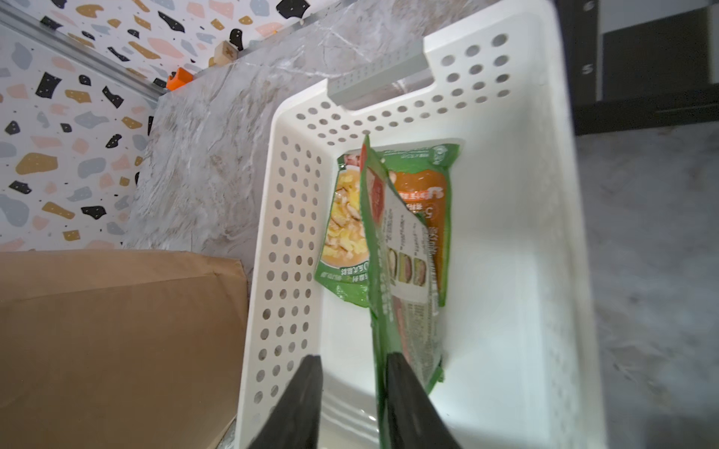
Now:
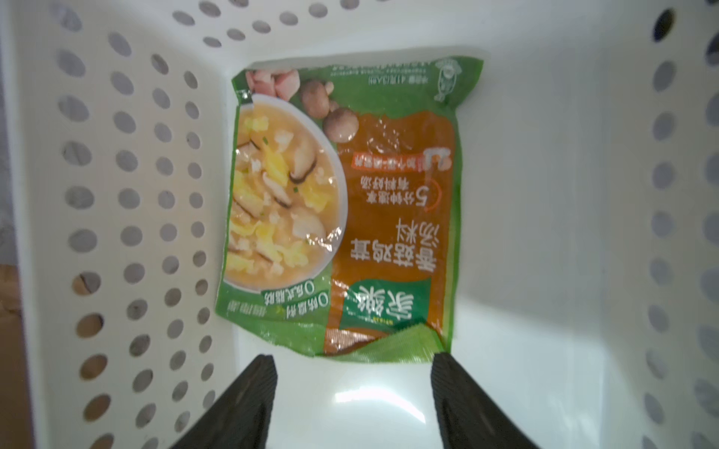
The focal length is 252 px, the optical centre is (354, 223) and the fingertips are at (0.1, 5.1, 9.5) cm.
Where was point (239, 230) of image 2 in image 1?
[332, 234]
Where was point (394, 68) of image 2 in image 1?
[413, 150]
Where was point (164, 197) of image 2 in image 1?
[302, 211]
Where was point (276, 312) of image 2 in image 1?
[346, 278]
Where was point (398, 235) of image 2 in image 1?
[415, 234]
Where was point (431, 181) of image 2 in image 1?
[433, 204]
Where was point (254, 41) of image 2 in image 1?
[349, 141]
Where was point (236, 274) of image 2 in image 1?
[327, 257]
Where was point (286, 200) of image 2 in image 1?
[358, 217]
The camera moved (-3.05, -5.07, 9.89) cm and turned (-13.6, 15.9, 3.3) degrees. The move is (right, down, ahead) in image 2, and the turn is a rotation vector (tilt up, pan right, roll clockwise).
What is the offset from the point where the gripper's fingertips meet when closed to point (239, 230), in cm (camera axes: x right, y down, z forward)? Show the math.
Same point in image 1: (332, 234)
Lens distortion: small
Without the rotation = (332, 234) rotated by (13.6, -15.9, -3.3) degrees = (255, 175)
Shift in y = 175 − 230 = -55 px
Pixels from centre = 175 − 223 = -48 px
Depth = (focal length × move down − pixels from centre × move ahead) / shift = (252 × (-5.07) − (-48) × 9.89) / (-55) = (-1277.64 − (-474.72)) / (-55) = -802.92 / (-55) = 14.6 cm
Right of the camera = (x − centre x) × depth / focal length = (239 − 354) × 14.6 / 252 = -6.7 cm
Down from the camera = (y − centre y) × depth / focal length = (230 − 223) × 14.6 / 252 = 0.4 cm
From the fingertips = (right, down, depth) − fingertips = (-6.7, 0.4, 14.6) − (0.1, 5.1, 9.5) = (-6.8, -4.7, 5.1) cm
Between the fingers? no
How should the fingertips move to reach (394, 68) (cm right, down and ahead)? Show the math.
Same point in image 1: (413, 150)
Lens distortion: small
Without the rotation = (413, 150) rotated by (13.6, -15.9, -3.3) degrees = (338, 80)
Shift in x = 338 − 394 = -56 px
Pixels from centre = 338 − 354 = -16 px
Depth = (focal length × move right − pixels from centre × move ahead) / shift = (252 × (-3.05) − (-16) × 9.89) / (-56) = (-768.6 − (-158.24)) / (-56) = -610.36 / (-56) = 10.9 cm
Right of the camera ≈ 1.8 cm
Down from the camera ≈ -6.3 cm
From the fingertips = (right, down, depth) − fingertips = (1.8, -6.3, 10.9) − (0.1, 5.1, 9.5) = (1.7, -11.4, 1.4) cm
Between the fingers? no
